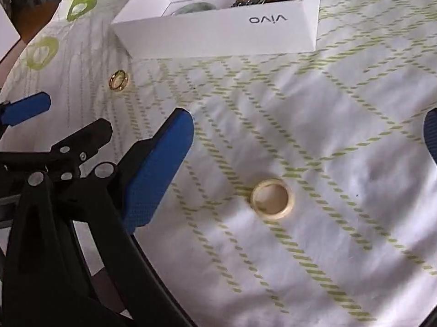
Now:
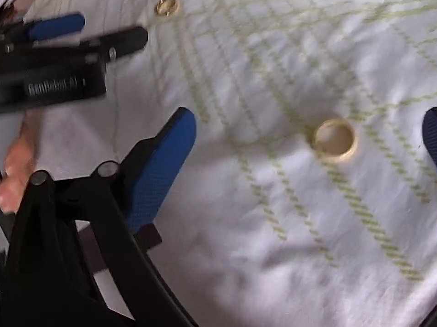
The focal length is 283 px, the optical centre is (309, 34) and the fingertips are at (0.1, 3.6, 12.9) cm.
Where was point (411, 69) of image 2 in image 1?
[344, 117]
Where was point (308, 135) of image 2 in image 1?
[247, 197]
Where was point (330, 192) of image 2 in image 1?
[274, 247]
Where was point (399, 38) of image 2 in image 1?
[332, 86]
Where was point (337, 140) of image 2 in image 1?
[274, 198]
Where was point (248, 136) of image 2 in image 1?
[197, 202]
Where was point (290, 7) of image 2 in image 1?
[226, 69]
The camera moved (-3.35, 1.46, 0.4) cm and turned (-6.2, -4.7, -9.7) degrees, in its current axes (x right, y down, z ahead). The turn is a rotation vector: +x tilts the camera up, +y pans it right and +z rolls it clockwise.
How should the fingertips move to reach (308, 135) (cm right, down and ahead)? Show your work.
Same point in image 1: (247, 197)
Lens distortion: too large to triangulate
Depth ≈ 13.6 cm
Right of the camera ≈ 0.0 cm
Down from the camera ≈ 5.1 cm
From the fingertips = (right, down, depth) − fingertips = (0.0, 5.1, 13.6) − (0.1, 3.6, 12.9) = (-0.1, 1.5, 0.7) cm
Would closing now pinch that exact spot? maybe
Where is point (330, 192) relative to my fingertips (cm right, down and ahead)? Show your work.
Same point in image 1: (274, 247)
Lens distortion: too large to triangulate
Depth ≈ 11.6 cm
Right of the camera ≈ 1.0 cm
Down from the camera ≈ 7.4 cm
From the fingertips = (right, down, depth) − fingertips = (1.0, 7.4, 11.6) − (0.1, 3.6, 12.9) = (0.9, 3.8, -1.3) cm
Would closing now pinch that exact spot? no
